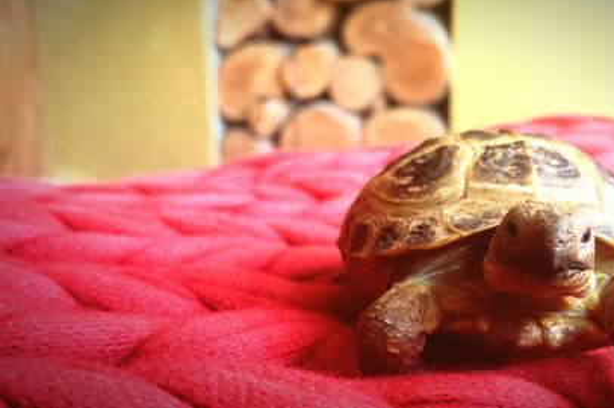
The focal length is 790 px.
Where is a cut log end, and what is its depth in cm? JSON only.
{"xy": [403, 49], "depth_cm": 74.0}
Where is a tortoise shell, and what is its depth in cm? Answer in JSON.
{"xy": [484, 197], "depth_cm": 27.3}
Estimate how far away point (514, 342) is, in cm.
24.9
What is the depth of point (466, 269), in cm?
27.5
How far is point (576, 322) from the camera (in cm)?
25.9
